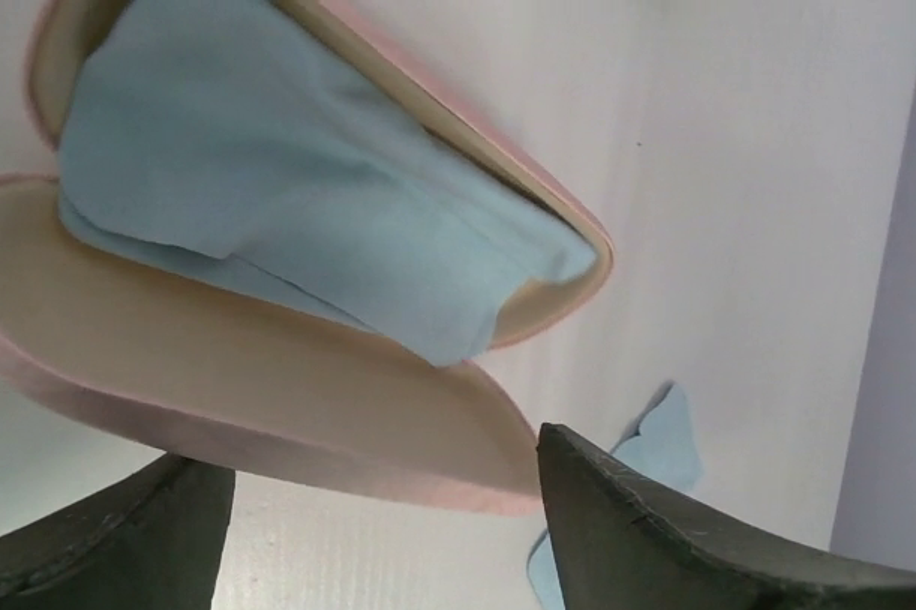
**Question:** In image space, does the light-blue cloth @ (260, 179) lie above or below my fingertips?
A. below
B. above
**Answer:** B

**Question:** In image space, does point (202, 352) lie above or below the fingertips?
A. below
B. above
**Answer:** B

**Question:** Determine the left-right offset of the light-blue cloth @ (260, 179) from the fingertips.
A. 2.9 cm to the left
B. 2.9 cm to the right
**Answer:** A

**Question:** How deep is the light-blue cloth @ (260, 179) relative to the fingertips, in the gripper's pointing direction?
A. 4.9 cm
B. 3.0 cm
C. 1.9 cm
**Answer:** A

